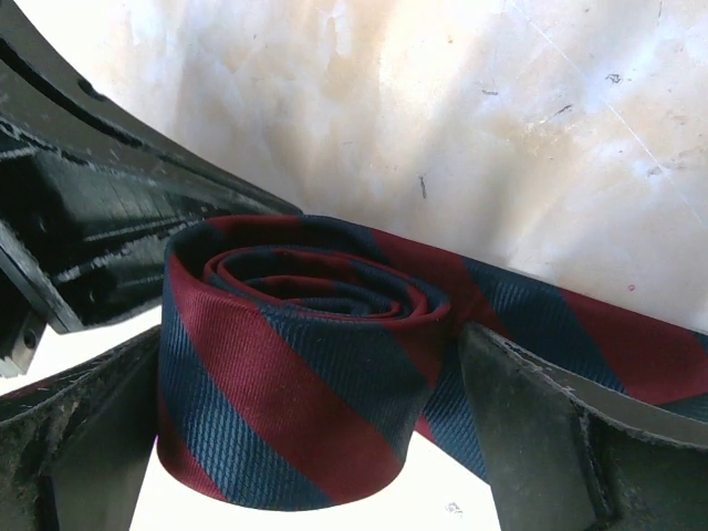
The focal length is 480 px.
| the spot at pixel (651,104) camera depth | 4.5 inches. |
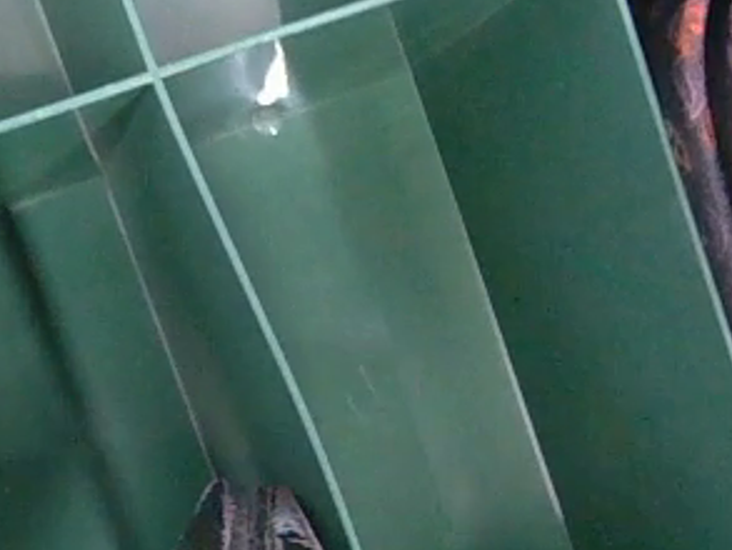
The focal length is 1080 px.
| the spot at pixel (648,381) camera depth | 6.5 inches. |
